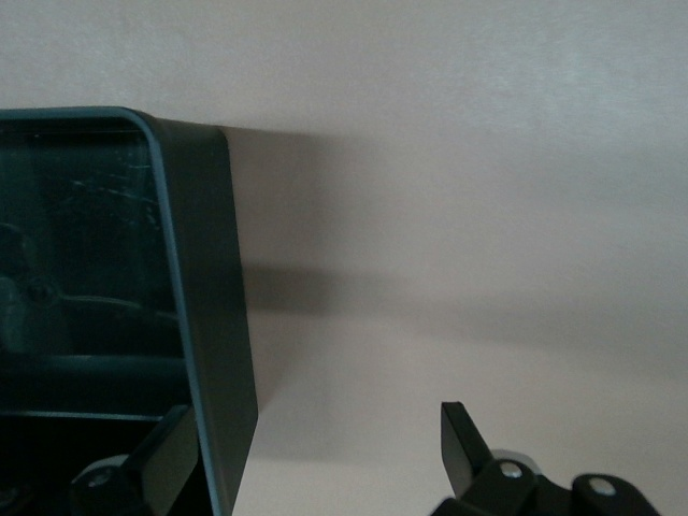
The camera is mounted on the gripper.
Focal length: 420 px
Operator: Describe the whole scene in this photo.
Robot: A dark, open container with rounded corners is at the left, in front of a plain, pale surface. Two black gripper fingers with light round fasteners come in from the bottom, one overlapping the container and one to its right. The container casts soft shadows on the pale surface.
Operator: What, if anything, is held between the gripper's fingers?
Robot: Nothing clearly visible
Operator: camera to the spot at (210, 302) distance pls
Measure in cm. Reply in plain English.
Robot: That's 19.2 cm.
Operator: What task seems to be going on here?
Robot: Possibly gripping a dark container's side
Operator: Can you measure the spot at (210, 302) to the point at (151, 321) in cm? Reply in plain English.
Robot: That's roughly 10.9 cm.
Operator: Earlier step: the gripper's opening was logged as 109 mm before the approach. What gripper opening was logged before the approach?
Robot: The logged gripper opening was 109 mm.
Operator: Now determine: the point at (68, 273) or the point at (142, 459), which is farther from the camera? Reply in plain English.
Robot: The point at (68, 273), by depth.
